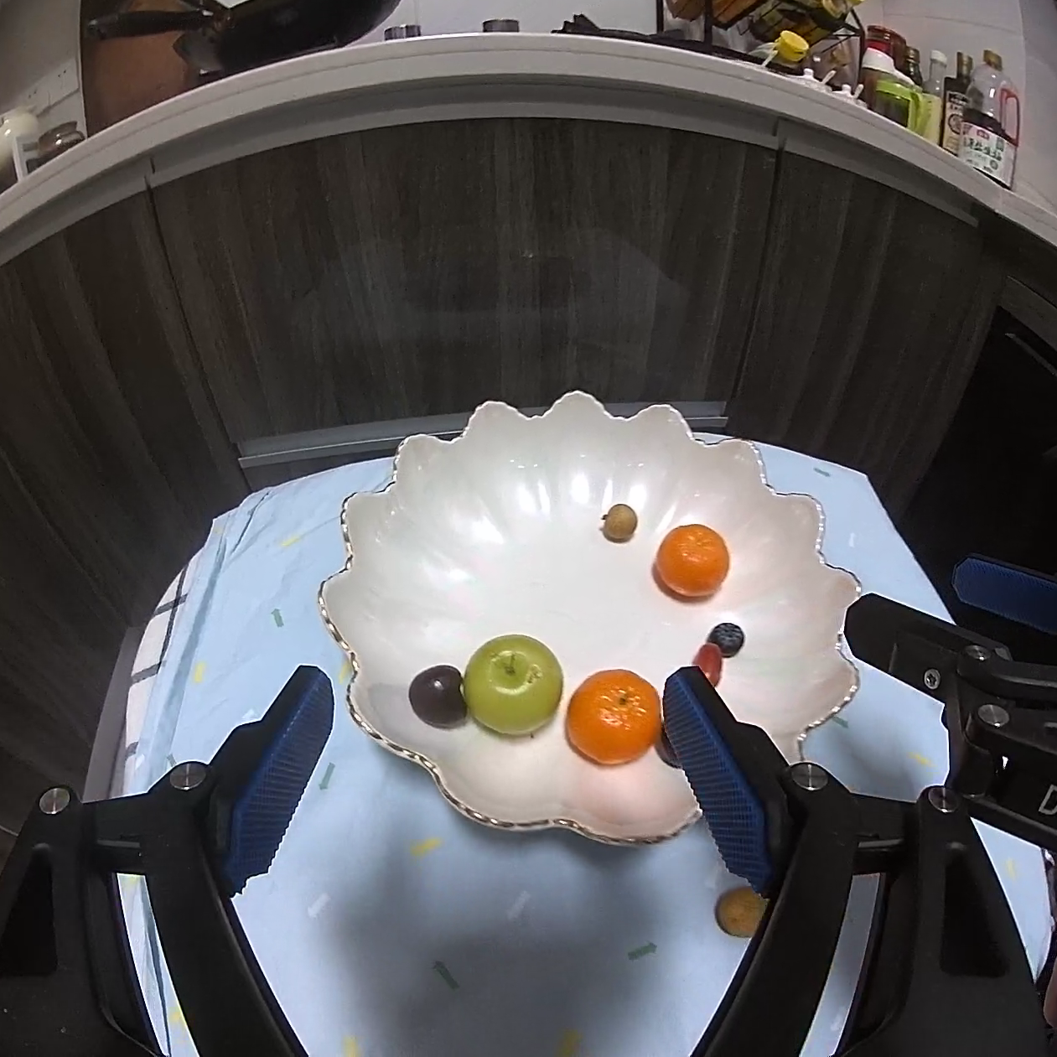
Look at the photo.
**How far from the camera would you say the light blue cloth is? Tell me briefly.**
I'd estimate 0.184m.

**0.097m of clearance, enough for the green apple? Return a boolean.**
True

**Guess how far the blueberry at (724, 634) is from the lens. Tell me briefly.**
Its depth is about 0.274m.

